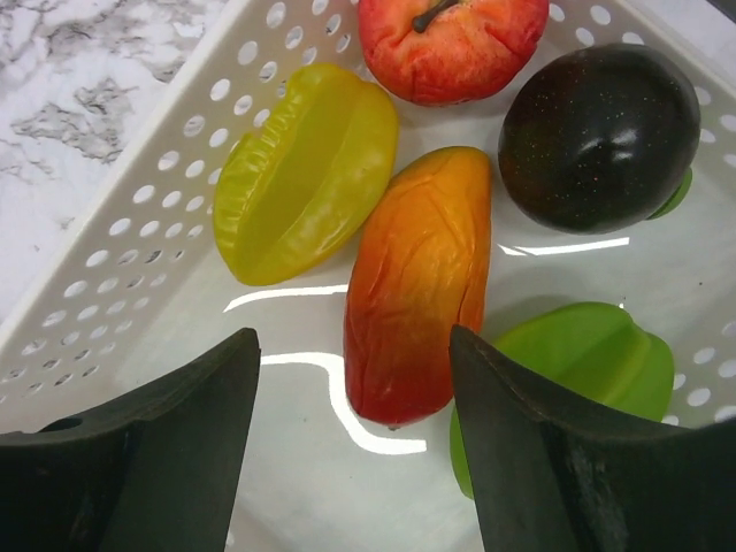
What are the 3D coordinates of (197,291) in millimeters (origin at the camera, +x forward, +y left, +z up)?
(229, 88, -7)

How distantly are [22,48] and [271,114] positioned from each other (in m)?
0.166

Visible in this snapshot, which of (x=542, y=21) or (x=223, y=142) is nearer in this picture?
(x=542, y=21)

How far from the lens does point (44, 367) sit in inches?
7.45

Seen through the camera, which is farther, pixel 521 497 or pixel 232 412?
pixel 232 412

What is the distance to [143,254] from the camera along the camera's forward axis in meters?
0.187

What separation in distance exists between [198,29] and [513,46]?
15.9 centimetres

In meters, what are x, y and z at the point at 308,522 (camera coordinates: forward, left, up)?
(0.234, 0.032, -0.127)

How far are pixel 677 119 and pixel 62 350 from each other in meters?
0.245

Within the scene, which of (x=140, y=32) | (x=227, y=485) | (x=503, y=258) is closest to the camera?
(x=227, y=485)

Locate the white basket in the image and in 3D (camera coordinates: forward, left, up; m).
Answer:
[127, 265], at (0.182, 0.099, 0.005)

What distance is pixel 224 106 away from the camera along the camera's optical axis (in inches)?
6.29

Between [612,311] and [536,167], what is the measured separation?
0.208ft

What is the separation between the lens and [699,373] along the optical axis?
17.1 cm

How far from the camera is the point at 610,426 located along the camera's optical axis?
6.8cm

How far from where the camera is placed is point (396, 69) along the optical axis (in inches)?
5.98

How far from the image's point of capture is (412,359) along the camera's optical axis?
0.168 m

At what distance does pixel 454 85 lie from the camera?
0.152 m
